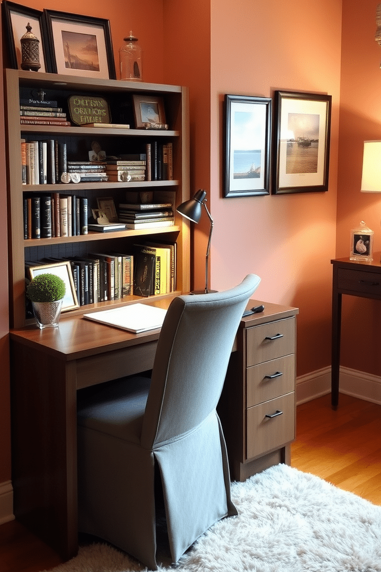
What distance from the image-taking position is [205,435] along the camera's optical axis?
2.53m

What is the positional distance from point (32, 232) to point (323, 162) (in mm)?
1879

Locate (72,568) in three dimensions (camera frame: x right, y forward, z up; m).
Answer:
(-0.41, 2.35, -0.97)

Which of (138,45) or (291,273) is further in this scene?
(291,273)

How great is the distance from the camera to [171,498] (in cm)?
231

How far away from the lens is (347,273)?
143 inches

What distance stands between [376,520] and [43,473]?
4.24 feet

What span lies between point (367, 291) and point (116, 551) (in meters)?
1.88

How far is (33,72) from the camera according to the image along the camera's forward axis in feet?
8.39

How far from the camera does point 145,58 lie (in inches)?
131

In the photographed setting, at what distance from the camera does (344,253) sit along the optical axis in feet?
13.3

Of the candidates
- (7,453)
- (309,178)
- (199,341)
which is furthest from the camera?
(309,178)

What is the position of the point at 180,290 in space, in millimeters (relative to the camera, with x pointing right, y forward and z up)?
(-52, 3332, -20)

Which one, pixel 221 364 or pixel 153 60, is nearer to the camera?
pixel 221 364

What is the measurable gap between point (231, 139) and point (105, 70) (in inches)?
27.4

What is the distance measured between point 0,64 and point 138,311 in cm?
114

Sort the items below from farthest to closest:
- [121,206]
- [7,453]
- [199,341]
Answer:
[121,206] > [7,453] > [199,341]

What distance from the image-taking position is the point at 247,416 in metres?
2.89

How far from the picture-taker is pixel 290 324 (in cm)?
303

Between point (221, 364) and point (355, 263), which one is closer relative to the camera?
point (221, 364)

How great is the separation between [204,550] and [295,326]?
1075 mm

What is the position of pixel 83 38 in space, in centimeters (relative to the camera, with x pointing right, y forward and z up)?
(-49, 297, 112)

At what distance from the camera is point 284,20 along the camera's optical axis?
348 centimetres
